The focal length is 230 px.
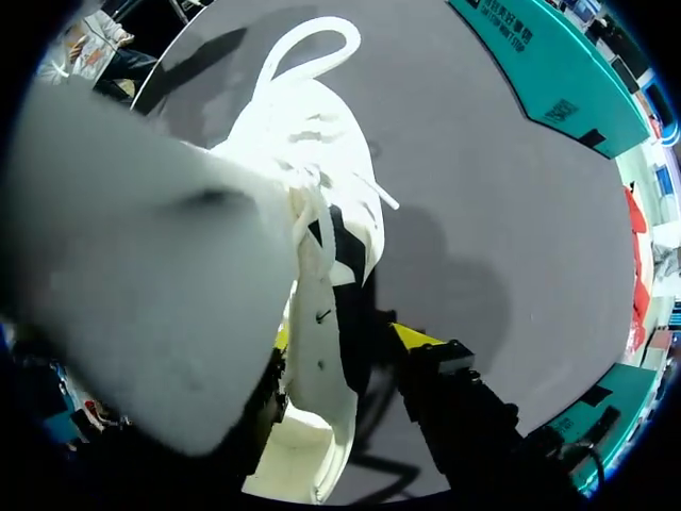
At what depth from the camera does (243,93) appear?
19.1 centimetres

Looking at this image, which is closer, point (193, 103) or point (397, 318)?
point (397, 318)

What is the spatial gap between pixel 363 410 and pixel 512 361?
0.146m

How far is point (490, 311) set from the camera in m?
0.155

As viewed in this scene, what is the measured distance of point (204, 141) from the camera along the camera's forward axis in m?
0.186

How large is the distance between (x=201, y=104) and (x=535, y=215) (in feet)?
1.283

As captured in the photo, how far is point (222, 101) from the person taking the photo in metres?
0.192

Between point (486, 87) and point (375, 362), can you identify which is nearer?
point (375, 362)

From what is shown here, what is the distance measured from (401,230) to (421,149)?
0.075m

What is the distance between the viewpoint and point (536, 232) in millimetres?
160

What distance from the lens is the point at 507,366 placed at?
14.7cm

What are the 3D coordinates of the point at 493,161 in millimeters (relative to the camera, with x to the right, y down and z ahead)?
(144, -81, 170)

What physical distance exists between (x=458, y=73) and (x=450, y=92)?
0.149 ft

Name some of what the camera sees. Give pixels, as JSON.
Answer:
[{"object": "shoe", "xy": [310, 139]}]

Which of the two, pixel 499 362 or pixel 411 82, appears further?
pixel 411 82

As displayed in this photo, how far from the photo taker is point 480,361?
0.150 metres

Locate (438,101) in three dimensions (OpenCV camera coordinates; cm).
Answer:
(9.7, -14.6, 17.9)

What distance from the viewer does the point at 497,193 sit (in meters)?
0.166
